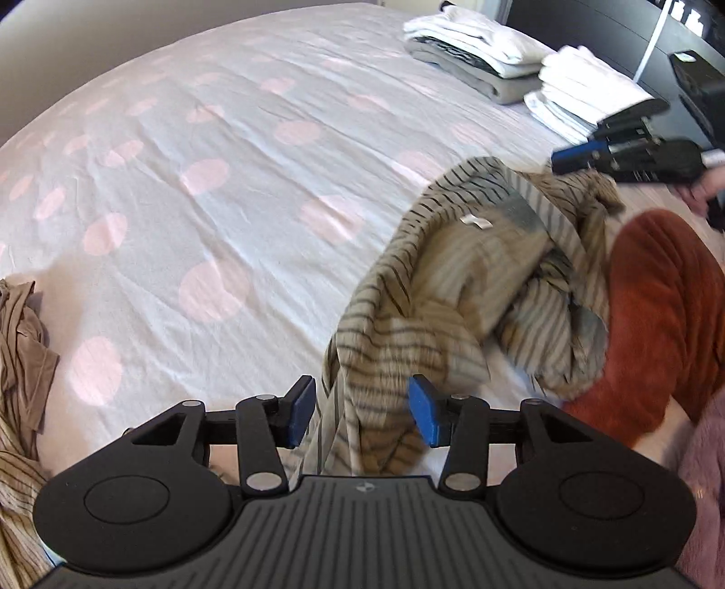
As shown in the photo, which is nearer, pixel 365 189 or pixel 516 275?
pixel 516 275

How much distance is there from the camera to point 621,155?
0.20 metres

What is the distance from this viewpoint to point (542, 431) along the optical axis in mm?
73

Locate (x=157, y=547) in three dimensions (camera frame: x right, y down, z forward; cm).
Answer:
(-3.5, 4.2, 3.8)

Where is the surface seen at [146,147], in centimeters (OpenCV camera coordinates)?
(-34.6, -24.2, 41.4)

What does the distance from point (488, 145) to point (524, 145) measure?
82mm

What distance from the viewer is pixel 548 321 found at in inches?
11.00

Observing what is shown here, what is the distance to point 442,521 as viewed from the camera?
50 millimetres

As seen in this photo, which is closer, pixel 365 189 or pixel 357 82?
pixel 365 189

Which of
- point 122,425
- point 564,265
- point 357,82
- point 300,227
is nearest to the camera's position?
point 122,425

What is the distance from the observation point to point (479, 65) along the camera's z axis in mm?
535

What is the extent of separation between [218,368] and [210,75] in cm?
64.2

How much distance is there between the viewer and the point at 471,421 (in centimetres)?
8.4

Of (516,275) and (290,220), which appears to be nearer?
(516,275)

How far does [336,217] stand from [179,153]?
0.27 meters

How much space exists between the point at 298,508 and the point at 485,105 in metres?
0.69

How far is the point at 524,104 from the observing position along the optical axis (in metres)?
0.58

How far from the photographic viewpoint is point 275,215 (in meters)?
0.35

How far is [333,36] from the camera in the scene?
692 millimetres

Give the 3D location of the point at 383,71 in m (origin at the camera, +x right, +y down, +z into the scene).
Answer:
(0.038, -0.465, 0.576)

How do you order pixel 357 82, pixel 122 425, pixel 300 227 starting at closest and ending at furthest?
pixel 122 425 → pixel 300 227 → pixel 357 82

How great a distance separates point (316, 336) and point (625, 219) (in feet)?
1.67

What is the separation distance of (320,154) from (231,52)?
544 millimetres
